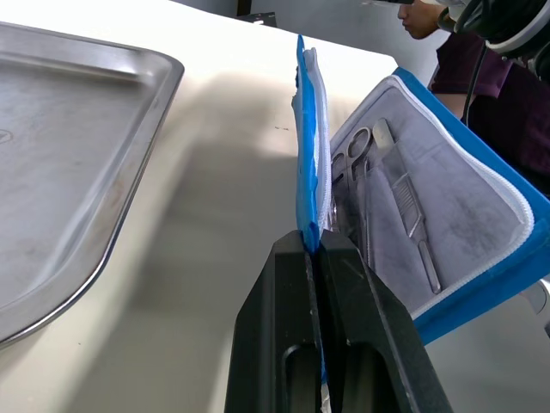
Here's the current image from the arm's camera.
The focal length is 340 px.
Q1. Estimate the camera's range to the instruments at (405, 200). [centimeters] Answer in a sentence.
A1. The camera is 14 cm from the instruments at (405, 200).

